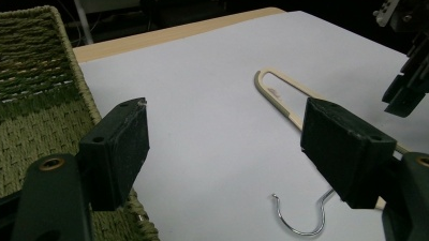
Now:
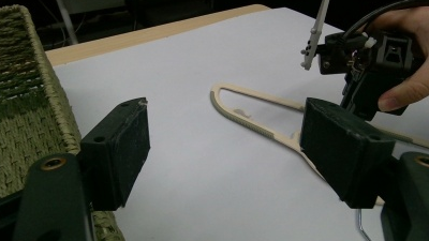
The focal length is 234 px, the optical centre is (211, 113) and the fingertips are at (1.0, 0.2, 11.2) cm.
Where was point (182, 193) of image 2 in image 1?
[198, 189]
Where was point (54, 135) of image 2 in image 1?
[76, 130]
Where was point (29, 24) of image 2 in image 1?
[59, 23]
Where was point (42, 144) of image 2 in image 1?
[66, 138]
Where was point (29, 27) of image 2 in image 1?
[60, 26]
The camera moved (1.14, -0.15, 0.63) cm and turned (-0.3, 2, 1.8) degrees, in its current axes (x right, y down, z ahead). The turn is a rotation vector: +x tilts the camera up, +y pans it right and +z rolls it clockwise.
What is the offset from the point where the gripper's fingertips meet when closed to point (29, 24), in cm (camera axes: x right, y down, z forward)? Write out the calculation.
In image 1: (59, 23)
Lens distortion: small
With the camera's turn undone = (59, 23) rotated by (0.3, -2, -1.8) degrees = (44, 24)
Disparity in x = 44 − 29 = 15 px
Pixels from centre = 44 − 211 = -167 px
Depth = (focal length × move right − pixels from centre × move ahead) / disparity = (234 × 1.14 − (-167) × 0.63) / 15 = (266.76 − (-105.21)) / 15 = 371.97 / 15 = 24.8 cm
Right of the camera ≈ -19.5 cm
Down from the camera ≈ -9.7 cm
From the fingertips = (right, down, depth) − fingertips = (-19.5, -9.7, 24.8) − (1.0, 0.2, 11.2) = (-20.5, -9.9, 13.6) cm
Between the fingers? no
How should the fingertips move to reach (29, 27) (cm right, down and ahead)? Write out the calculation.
In image 1: (60, 26)
Lens distortion: small
With the camera's turn undone = (60, 26) rotated by (0.3, -2, -1.8) degrees = (45, 28)
Disparity in x = 45 − 29 = 16 px
Pixels from centre = 45 − 211 = -166 px
Depth = (focal length × move right − pixels from centre × move ahead) / disparity = (234 × 1.14 − (-166) × 0.63) / 16 = (266.76 − (-104.58)) / 16 = 371.34 / 16 = 23.2 cm
Right of the camera ≈ -18.3 cm
Down from the camera ≈ -8.7 cm
From the fingertips = (right, down, depth) − fingertips = (-18.3, -8.7, 23.2) − (1.0, 0.2, 11.2) = (-19.3, -8.9, 12.0) cm
Between the fingers? no
